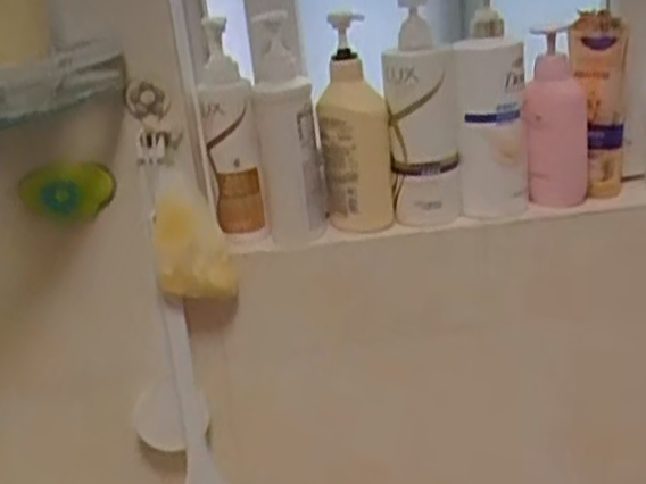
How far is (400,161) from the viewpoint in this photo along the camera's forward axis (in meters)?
0.90

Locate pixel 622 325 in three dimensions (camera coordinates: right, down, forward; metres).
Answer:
(0.383, 0.107, 1.136)

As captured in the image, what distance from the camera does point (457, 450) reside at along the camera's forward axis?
47.27 inches

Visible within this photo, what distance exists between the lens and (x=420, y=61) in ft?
2.54

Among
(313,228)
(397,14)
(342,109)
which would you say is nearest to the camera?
(397,14)

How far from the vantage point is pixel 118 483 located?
39.40 inches

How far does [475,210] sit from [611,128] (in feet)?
0.54

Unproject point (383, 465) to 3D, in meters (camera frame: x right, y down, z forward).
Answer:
(0.078, 0.288, 1.155)

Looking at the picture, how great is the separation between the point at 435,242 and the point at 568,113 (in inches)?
7.35

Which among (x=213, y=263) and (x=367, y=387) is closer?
(x=213, y=263)

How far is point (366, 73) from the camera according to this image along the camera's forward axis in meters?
0.88

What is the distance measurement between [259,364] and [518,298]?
305mm

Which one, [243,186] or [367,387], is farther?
[367,387]

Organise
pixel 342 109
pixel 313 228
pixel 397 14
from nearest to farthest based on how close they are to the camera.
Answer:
pixel 397 14
pixel 342 109
pixel 313 228

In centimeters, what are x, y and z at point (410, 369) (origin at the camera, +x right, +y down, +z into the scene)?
(10.5, 15.4, 107.6)

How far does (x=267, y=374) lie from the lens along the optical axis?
1.03m

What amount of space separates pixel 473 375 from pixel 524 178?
1.010 feet

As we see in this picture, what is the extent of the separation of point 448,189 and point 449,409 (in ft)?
1.18

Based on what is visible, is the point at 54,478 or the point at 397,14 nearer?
the point at 397,14

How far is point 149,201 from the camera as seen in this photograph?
0.87 m

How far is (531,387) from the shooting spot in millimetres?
1161

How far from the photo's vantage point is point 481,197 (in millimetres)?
910

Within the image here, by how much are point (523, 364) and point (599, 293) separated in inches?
5.07
